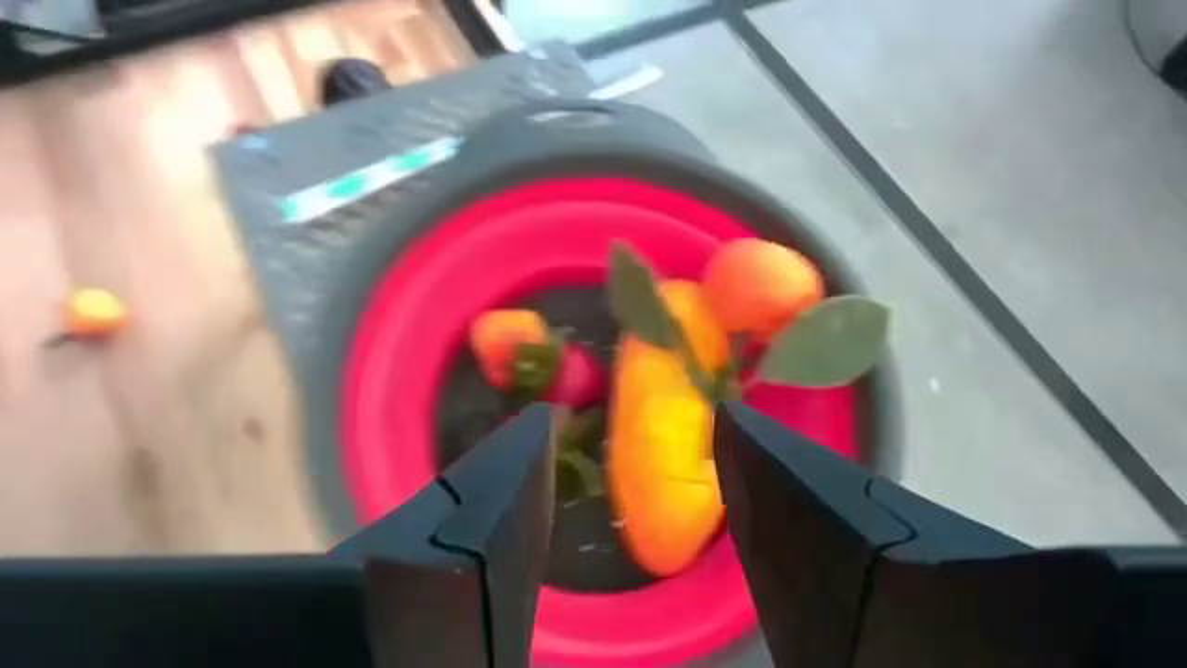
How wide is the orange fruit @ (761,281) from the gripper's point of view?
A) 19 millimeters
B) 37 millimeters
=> B)
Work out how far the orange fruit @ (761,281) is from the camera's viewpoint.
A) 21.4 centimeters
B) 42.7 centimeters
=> A)
